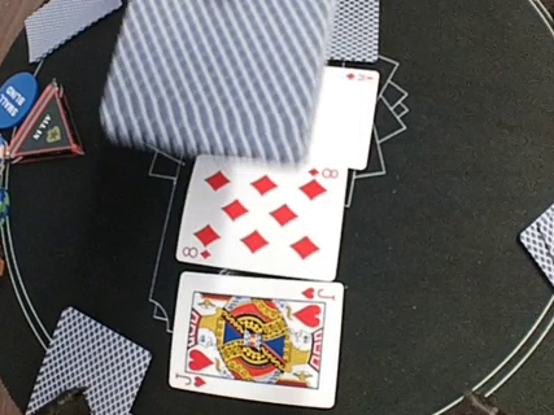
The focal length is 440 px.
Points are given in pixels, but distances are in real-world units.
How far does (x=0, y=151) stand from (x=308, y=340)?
244 millimetres

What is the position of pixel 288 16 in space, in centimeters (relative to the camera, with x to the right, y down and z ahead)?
(0.4, -5.8, 12.3)

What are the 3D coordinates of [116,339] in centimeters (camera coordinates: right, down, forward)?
(-8.8, 7.3, 22.2)

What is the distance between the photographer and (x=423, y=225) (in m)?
0.211

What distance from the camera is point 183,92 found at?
0.123 meters

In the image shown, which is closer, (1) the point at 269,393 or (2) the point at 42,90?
(1) the point at 269,393

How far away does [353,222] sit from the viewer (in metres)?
0.218

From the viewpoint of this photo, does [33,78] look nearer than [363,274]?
No

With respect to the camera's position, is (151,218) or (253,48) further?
(151,218)

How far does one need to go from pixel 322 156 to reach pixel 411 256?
70mm

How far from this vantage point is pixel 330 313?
0.207 metres

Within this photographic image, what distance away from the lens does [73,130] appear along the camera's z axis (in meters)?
0.267

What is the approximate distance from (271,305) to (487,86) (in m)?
0.171

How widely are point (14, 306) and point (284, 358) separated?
0.577 ft

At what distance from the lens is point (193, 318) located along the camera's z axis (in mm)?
218

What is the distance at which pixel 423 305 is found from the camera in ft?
0.656

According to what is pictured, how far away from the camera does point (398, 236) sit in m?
0.212
